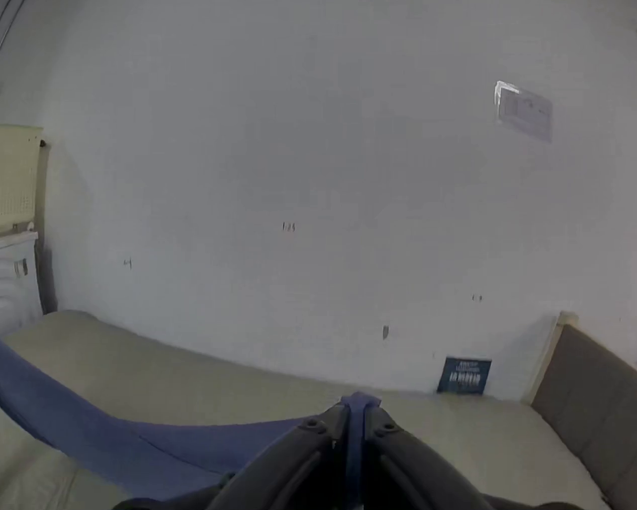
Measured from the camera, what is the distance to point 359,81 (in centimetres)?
75.4

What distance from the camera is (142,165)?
0.89 metres

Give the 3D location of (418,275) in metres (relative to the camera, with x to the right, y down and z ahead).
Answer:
(0.293, 0.058, 0.807)

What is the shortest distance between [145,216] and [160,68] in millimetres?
556

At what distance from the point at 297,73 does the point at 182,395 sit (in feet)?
3.23

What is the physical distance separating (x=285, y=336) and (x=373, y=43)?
96.9cm

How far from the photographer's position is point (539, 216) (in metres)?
0.72

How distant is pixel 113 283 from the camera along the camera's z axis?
0.98 metres

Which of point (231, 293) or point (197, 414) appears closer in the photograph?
point (197, 414)

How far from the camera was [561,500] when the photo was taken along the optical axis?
288mm

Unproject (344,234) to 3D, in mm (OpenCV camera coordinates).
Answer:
(73, -61, 823)

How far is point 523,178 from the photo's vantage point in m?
0.71

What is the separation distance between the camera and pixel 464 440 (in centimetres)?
56.4

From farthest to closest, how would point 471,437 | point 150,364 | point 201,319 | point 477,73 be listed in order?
point 201,319
point 150,364
point 477,73
point 471,437

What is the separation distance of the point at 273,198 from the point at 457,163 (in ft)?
1.81

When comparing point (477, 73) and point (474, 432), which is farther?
point (477, 73)

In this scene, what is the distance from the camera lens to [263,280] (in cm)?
87.6

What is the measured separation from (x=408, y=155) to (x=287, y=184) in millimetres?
359

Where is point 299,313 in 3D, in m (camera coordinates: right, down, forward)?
(-0.060, 0.180, 0.874)

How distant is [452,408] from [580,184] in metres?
0.88

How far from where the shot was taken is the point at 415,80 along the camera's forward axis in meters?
0.73

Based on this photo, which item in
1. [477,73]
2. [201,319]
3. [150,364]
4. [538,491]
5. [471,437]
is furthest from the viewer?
[201,319]

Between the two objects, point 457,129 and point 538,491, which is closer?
point 538,491
